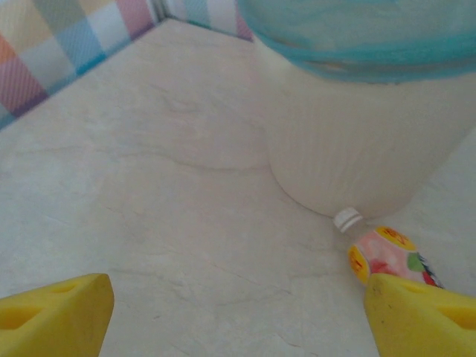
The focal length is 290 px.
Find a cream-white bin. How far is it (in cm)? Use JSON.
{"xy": [359, 145], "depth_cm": 25.7}
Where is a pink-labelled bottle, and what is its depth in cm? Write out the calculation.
Position in the image: (379, 249)
Opposite edges: (355, 275), (407, 238)
Span in pixels = sqrt((407 - 355)^2 + (275 - 238)^2) = 64 px
Physical span: about 6.7 cm
Depth = focal length * physical span / span in pixels = 290 * 6.7 / 64 = 30.4 cm
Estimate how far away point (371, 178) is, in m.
0.297
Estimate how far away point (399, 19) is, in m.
0.155
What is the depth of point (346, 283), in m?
0.339
